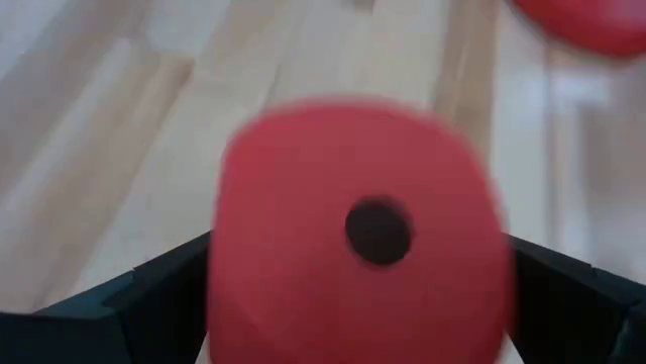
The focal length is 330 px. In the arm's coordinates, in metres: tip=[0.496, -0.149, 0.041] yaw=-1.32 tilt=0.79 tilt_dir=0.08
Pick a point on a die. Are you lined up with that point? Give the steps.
Die: pixel (303, 202)
Spot straight below the gripper: (355, 242)
Gap right in the picture ≈ -0.022 m
Gap up in the picture ≈ -0.002 m
Picture right, in the arm's axes = (cos(yaw), sin(yaw)) = (cos(-1.32), sin(-1.32)) = (0.248, -0.969)
Picture up, in the arm's axes = (-sin(yaw), cos(yaw)) = (0.969, 0.248)
Move = gap right × picture right + gap up × picture up = -0.022 × (0.248, -0.969) + (-0.002) × (0.969, 0.248) = (-0.007, 0.021) m
Goal = tip + move = (0.496, -0.149) + (-0.007, 0.021) = (0.489, -0.128) m
Length of the move = √((-0.007)² + 0.021²) = 0.022 m
Lined up (within 0.02 m)? 0.022 ≥ 0.02, so no
